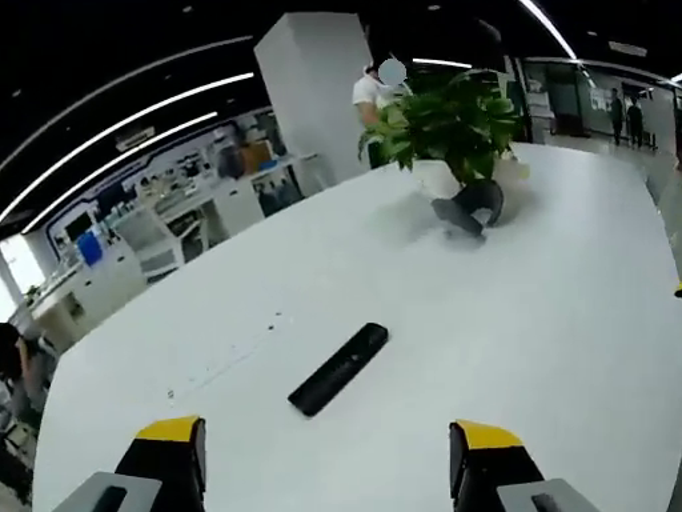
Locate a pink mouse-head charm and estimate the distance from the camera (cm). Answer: I can't see the pink mouse-head charm here.
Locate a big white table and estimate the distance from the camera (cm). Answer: (558, 287), 32.7 cm
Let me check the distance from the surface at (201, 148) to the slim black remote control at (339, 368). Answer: approximately 525.8 cm
